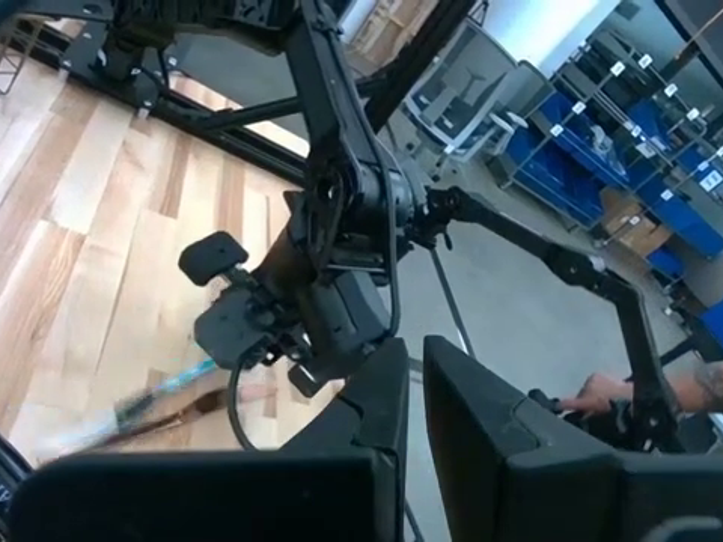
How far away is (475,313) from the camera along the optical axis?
2.852m

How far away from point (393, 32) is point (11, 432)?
205.85 inches

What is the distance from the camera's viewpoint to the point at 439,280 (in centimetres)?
291.9

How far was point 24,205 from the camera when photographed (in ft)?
1.649

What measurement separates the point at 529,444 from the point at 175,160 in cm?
73.4

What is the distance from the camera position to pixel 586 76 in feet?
15.037

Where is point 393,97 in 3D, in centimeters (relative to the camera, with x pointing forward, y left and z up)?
(77.9, -5.2, 27.8)

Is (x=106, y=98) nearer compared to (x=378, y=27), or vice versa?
(x=106, y=98)

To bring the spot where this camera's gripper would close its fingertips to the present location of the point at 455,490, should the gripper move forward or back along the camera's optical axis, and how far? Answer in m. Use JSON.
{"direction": "back", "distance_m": 0.031}

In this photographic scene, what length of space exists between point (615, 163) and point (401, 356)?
553.3 centimetres

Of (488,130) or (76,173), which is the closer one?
(76,173)

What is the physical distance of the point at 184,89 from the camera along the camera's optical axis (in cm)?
85.3

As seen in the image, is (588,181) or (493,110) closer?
(493,110)

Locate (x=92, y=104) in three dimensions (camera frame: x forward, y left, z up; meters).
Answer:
(0.681, 0.371, 0.230)

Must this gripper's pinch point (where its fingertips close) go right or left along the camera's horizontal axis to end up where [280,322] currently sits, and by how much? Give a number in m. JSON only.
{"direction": "left", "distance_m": 0.083}

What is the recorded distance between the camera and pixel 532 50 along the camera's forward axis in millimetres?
3868

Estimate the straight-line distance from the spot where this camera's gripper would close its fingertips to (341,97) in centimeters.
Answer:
32.4

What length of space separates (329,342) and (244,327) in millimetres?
99

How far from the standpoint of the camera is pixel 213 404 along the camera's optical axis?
479mm

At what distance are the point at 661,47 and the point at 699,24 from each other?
1.209 ft

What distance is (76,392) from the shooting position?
0.408 m

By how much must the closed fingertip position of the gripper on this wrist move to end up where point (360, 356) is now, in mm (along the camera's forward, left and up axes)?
(258, 14, -44)

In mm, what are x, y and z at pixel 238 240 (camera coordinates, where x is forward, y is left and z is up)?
(674, 168, 42)

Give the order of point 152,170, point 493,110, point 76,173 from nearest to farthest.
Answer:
point 76,173 < point 152,170 < point 493,110

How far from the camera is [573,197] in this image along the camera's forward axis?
16.195 feet

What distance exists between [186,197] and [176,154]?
0.097 metres

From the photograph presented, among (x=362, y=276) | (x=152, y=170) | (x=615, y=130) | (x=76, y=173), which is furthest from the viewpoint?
(x=615, y=130)
